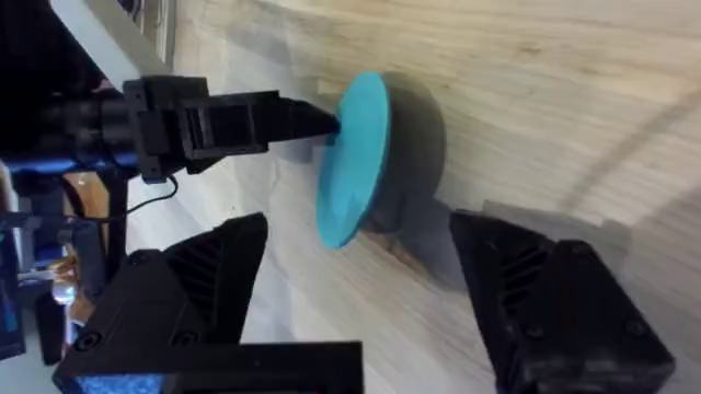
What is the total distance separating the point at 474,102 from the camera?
22.1 cm

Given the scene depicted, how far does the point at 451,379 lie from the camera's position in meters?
0.247

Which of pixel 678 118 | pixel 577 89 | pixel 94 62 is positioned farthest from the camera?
pixel 94 62

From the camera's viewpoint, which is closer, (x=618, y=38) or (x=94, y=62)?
(x=618, y=38)

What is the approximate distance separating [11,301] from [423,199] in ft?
6.171

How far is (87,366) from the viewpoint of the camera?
0.352ft

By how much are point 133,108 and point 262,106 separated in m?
0.076

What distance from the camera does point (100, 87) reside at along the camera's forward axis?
289 millimetres

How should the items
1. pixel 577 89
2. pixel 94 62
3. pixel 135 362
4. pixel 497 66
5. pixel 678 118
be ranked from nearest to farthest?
pixel 135 362, pixel 678 118, pixel 577 89, pixel 497 66, pixel 94 62

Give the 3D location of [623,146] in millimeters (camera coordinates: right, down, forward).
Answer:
(116, -19, 172)

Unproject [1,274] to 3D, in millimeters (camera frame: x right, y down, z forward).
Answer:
(-1268, 298, 1434)

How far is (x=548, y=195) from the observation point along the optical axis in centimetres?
19.7

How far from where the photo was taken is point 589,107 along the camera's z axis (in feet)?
0.593

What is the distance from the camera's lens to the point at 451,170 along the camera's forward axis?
0.235 m

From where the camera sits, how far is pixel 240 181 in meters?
0.422

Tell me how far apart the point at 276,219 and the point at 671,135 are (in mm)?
299

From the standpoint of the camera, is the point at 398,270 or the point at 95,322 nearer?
the point at 95,322

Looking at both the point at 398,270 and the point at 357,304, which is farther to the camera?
the point at 357,304

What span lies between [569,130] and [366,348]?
20.8 cm

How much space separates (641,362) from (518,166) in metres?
0.119

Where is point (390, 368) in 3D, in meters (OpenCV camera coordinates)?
(0.025, 0.127, 0.286)

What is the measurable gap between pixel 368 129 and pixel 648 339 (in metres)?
0.165

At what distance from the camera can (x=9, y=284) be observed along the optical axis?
1486 mm
